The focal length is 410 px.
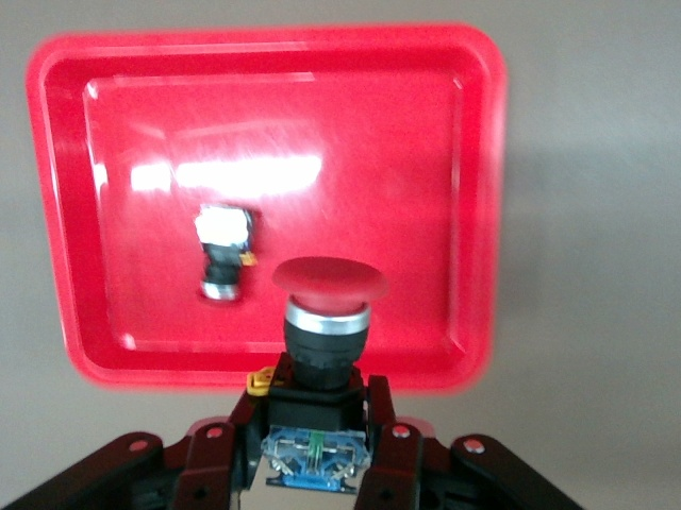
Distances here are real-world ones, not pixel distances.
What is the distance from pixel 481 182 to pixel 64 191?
1.006 ft

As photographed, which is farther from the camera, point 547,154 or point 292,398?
point 547,154

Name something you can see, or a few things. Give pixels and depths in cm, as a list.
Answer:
- red tray (448, 192): 31.6 cm
- red button (328, 308): 13.1 cm

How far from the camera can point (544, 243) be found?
32.3 cm

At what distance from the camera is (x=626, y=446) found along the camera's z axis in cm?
35.4

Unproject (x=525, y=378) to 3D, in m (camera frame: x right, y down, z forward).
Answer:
(0.153, 0.101, 0.346)

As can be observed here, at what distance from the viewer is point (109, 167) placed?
32.4 centimetres

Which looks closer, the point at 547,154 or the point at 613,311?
the point at 547,154

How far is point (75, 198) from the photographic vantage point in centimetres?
31.4

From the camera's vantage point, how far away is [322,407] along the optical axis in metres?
0.134

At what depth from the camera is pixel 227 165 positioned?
31.9 centimetres

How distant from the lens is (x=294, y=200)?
32.3cm

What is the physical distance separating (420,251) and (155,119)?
0.229 meters

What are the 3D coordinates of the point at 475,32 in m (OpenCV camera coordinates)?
(0.086, -0.148, 0.267)

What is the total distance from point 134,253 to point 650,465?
477 millimetres

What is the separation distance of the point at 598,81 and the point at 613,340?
20.4 cm

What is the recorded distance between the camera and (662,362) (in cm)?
33.8

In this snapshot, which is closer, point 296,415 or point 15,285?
point 296,415
